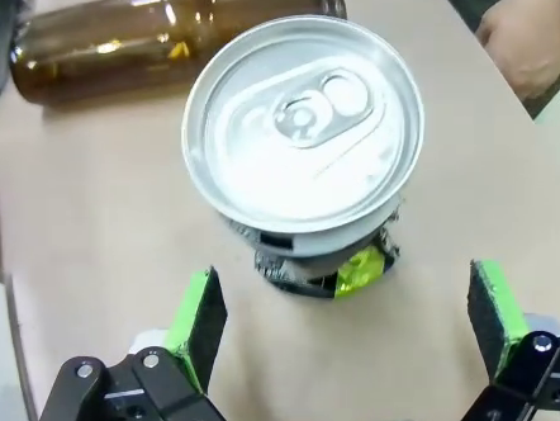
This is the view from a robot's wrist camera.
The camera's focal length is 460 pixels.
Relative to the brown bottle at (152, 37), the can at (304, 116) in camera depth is closer.
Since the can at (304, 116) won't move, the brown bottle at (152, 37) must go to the right in the image to meet it.
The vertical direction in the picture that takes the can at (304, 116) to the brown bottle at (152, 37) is up.
